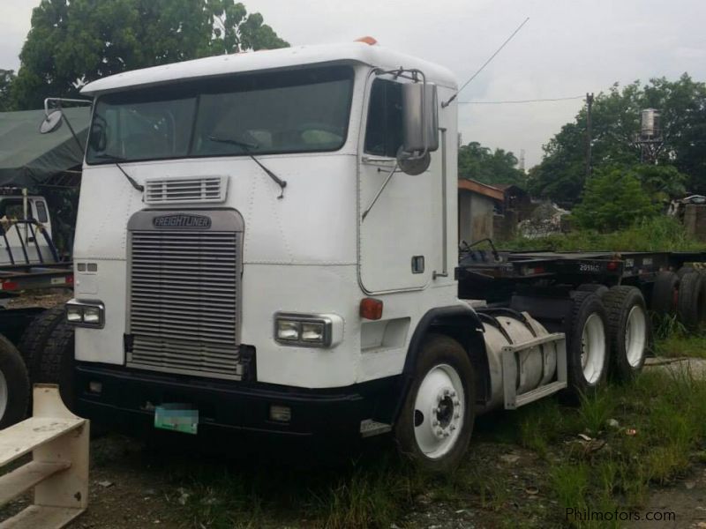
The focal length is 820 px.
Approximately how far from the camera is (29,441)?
4.28 metres

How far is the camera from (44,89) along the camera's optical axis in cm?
2295

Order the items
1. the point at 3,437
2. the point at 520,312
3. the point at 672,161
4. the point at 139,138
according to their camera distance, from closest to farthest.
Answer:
the point at 3,437, the point at 139,138, the point at 520,312, the point at 672,161

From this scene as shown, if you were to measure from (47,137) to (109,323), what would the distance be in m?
8.68

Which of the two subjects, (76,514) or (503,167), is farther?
(503,167)

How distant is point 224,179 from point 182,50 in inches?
752

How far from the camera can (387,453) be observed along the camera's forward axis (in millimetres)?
5121

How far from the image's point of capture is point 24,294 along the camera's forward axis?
7.23 metres

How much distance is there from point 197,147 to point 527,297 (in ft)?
12.4

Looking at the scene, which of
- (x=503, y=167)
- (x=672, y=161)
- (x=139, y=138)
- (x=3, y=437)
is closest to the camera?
(x=3, y=437)

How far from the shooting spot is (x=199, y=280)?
4.88 metres

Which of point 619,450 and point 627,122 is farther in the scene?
point 627,122

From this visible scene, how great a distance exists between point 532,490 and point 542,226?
3020 cm

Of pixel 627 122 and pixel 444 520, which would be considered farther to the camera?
pixel 627 122

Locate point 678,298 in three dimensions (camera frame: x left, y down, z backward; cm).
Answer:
(-410, 43, -1030)

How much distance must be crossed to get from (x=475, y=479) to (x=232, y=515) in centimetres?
162

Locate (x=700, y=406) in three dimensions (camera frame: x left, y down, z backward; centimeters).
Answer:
(-278, 114, -655)

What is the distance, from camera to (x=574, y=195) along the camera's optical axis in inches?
2050

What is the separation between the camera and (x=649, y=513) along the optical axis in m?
4.95

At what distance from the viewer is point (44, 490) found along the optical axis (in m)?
4.77

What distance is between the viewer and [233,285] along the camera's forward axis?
15.6 ft

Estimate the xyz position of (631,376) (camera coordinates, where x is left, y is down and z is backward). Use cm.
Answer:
(-275, 111, -805)

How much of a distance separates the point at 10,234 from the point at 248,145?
24.3ft
